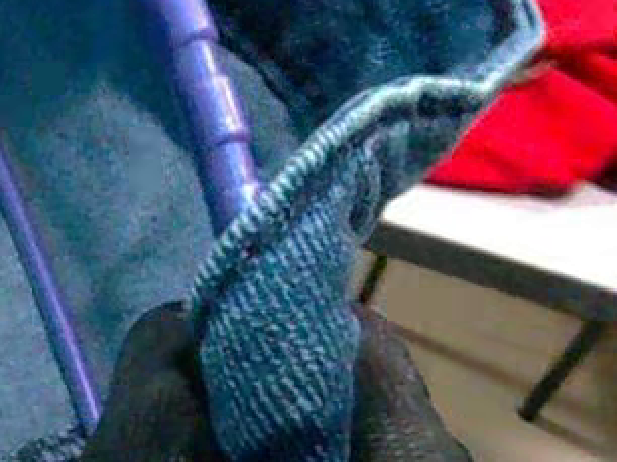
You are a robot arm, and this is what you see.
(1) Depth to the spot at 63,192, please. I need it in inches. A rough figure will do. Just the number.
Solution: 6
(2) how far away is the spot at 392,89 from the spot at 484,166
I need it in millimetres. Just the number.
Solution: 284
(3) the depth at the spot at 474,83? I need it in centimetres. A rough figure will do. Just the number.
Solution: 8
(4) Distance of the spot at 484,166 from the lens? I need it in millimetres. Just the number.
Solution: 346
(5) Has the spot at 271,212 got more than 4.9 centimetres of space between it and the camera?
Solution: Yes
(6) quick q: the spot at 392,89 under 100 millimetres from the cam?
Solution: Yes
